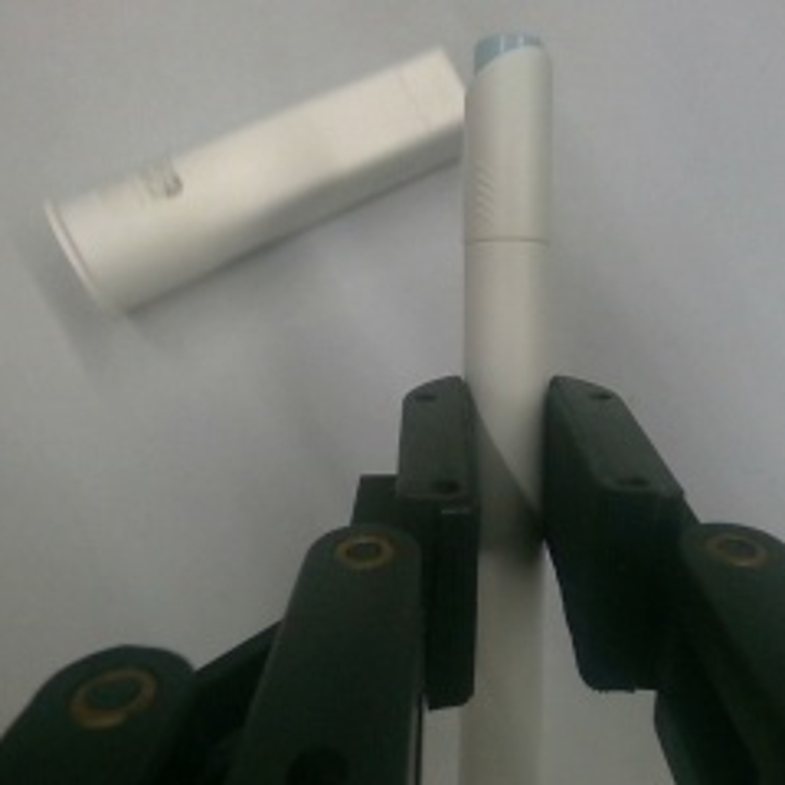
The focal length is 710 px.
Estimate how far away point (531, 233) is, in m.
0.083
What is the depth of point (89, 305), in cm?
15.7
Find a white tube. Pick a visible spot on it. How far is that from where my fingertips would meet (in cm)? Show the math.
Where the fingertips would meet: pixel (484, 433), depth ≈ 11.2 cm
White tube: pixel (152, 230), depth ≈ 13.7 cm
Ahead = object depth - fingertip depth = 13.7 - 11.2 = 2.5 cm
Right of the fingertips ≈ -6.2 cm
Down from the fingertips ≈ -3.8 cm
Total distance = √(ahead² + right² + down²) = √(2.5² + (-6.2)² + (-3.8)²) = 7.7 cm
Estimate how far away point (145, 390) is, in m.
0.156
